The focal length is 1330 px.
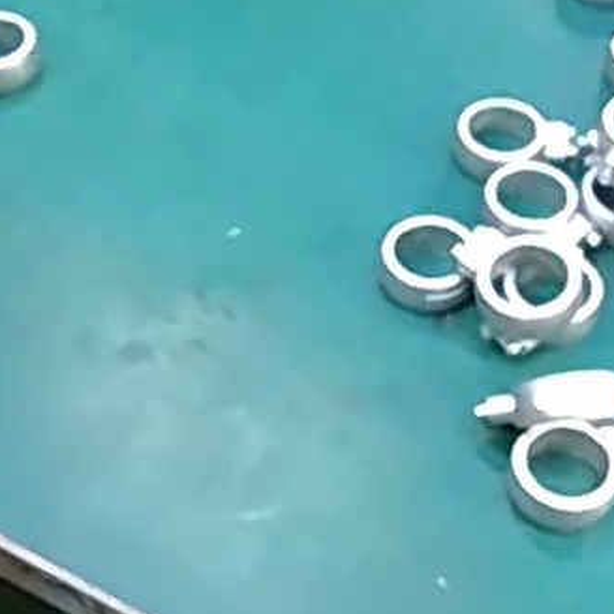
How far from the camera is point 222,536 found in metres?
0.31

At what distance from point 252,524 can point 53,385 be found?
64mm

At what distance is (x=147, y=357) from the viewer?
336 millimetres

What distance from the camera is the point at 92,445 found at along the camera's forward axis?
32.4 centimetres

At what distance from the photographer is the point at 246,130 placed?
1.311 ft

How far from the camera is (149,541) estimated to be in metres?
0.31

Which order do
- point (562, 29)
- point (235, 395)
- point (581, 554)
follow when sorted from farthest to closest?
point (562, 29) > point (235, 395) > point (581, 554)

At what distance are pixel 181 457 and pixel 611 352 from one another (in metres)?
0.11

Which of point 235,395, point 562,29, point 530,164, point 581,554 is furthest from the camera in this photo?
point 562,29

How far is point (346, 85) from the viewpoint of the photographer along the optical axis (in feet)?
1.35

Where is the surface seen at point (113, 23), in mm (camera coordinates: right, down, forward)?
(-61, -89, 432)

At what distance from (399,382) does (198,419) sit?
5.2 centimetres

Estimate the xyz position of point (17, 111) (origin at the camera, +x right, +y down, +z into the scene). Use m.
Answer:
(-0.084, -0.056, 0.396)

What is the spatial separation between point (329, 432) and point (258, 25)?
0.539 ft

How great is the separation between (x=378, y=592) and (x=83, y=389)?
91mm

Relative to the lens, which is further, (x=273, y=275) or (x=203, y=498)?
(x=273, y=275)

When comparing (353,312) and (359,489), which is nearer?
(359,489)

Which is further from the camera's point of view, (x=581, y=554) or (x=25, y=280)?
(x=25, y=280)

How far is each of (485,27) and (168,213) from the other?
126mm

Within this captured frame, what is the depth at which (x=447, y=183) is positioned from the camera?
37.5 cm

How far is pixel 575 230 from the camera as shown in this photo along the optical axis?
353 mm

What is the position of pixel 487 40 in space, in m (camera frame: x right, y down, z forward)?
(0.057, -0.083, 0.420)

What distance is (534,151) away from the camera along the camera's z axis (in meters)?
0.37
